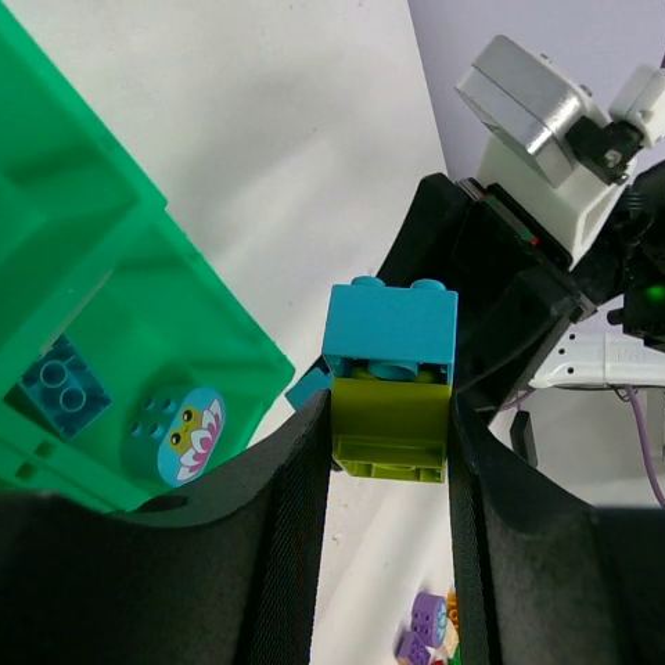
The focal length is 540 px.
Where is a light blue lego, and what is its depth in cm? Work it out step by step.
Position in the image: (388, 326)
Opposite edges: (325, 325), (455, 332)
Apparent size = sqrt((455 - 325)^2 + (332 - 325)^2) = 130 px
Physical size: about 3.1 cm
Depth = focal length * physical size / apparent size = 540 * 3.1 / 130 = 12.9 cm
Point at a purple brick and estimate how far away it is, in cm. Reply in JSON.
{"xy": [431, 608], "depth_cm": 70.5}
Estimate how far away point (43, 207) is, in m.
0.263
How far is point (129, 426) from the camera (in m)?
0.320
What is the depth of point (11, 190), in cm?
25.8
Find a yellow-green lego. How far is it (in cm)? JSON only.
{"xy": [388, 423], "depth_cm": 13.9}
